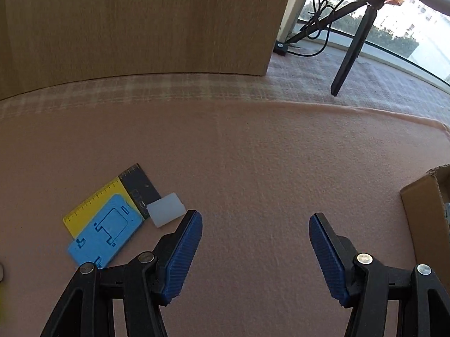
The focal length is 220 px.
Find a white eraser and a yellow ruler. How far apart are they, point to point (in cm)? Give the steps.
White eraser: pixel (166, 214), depth ≈ 16.4 cm
Yellow ruler: pixel (90, 204), depth ≈ 15.2 cm
Gap in the image plane ≈ 7.6 cm
Depth gap = 16.4 − 15.2 = 1.2 cm
Total distance = √(gap in the image plane² + depth gap²) = √(7.6² + 1.2²) = 7.7 cm
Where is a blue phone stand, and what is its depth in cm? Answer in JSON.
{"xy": [104, 232], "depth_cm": 14.2}
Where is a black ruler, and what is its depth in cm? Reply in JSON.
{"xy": [140, 190], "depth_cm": 17.3}
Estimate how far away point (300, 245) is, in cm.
19.0
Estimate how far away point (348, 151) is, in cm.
26.3
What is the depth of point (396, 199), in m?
0.250
